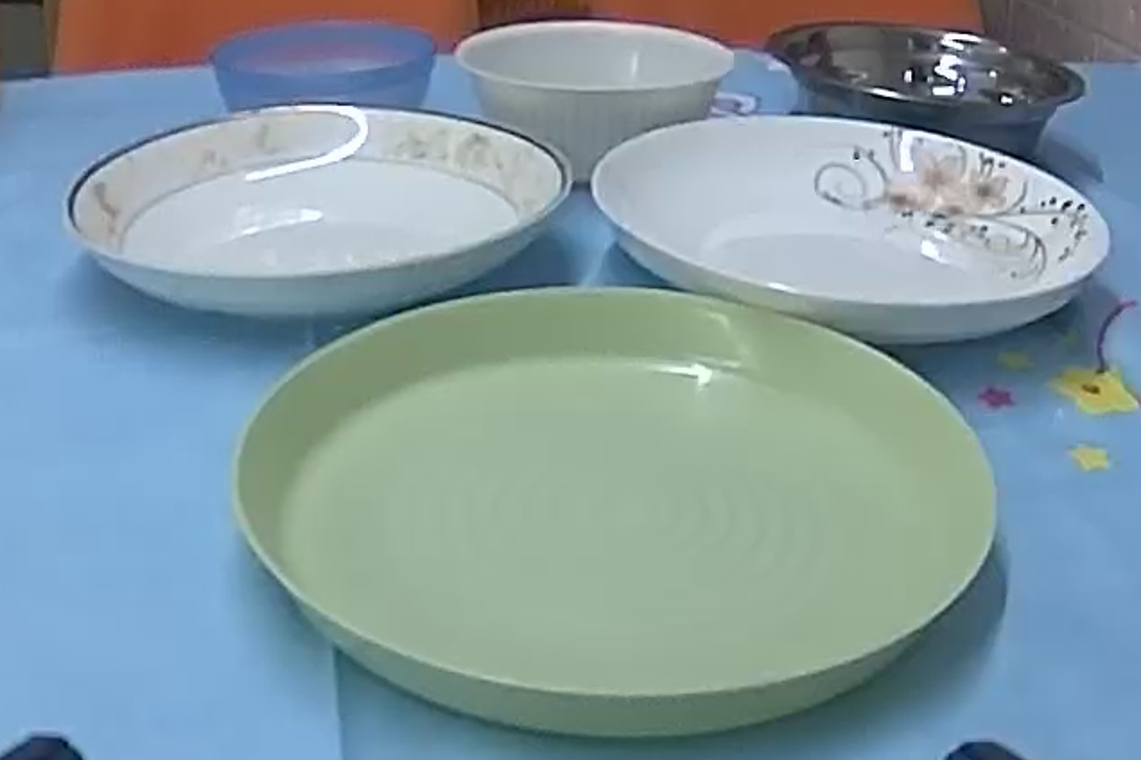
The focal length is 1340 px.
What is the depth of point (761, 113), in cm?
62.9
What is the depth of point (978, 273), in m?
0.45
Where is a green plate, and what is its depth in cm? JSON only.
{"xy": [555, 509], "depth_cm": 32.3}
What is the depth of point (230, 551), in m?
0.31
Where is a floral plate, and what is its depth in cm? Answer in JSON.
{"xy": [894, 235], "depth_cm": 48.3}
